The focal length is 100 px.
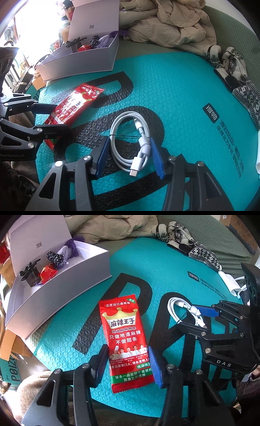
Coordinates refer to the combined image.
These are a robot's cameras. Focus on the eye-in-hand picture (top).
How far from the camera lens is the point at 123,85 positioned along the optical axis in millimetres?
186

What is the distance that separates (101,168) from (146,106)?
11.5 centimetres

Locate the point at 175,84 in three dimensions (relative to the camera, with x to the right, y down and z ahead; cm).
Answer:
(10.0, -6.0, 19.0)

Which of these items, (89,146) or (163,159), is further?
(89,146)

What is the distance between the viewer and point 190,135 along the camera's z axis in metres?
0.13

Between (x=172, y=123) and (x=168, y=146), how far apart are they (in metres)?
0.04

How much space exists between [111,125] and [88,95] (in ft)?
0.22

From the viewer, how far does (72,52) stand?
300 mm

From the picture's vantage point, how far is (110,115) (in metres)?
0.15

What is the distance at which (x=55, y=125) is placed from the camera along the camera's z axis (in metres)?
0.11

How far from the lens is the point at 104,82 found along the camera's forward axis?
194mm

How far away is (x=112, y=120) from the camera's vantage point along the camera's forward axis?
145 millimetres

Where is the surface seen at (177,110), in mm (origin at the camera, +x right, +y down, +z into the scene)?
(81, -4, 154)

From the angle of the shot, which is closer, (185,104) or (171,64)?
(185,104)

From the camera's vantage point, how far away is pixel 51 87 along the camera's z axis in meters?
0.19

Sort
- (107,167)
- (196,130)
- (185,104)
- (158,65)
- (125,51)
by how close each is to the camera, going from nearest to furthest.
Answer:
(107,167), (196,130), (185,104), (158,65), (125,51)

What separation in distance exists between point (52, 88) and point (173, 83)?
28.8 cm

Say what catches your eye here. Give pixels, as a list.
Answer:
- coiled white cable (130, 138)
- beige jacket (175, 24)
